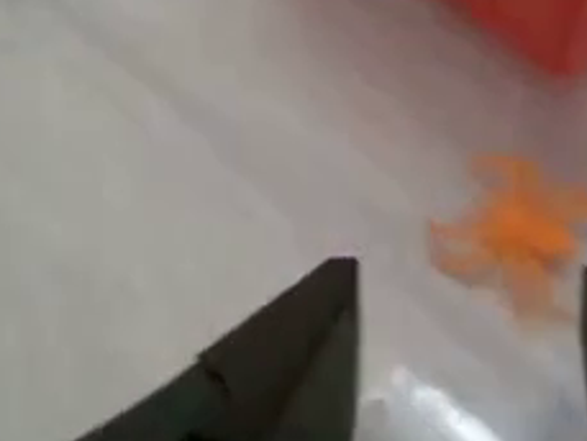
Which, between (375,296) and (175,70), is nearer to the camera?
(375,296)

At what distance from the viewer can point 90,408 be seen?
145 millimetres

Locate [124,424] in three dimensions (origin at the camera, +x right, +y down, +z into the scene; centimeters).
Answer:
(-1.3, 1.5, 6.7)

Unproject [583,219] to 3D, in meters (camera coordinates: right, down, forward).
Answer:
(0.053, 0.000, 0.147)

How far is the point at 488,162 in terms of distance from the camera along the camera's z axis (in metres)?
0.155

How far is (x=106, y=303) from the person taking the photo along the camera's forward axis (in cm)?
15.4

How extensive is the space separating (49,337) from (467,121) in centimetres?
8.6

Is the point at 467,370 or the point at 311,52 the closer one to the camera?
the point at 467,370

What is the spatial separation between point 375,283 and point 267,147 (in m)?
0.036

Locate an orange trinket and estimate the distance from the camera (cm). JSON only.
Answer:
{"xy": [521, 232], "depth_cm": 14.8}

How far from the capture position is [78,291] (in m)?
0.156

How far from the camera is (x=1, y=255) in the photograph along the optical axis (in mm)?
162

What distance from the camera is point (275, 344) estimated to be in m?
0.080

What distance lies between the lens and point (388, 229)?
15.2 centimetres

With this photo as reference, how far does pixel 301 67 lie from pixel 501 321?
0.220ft

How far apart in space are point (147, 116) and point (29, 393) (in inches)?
2.24

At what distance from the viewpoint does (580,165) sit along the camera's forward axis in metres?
0.152
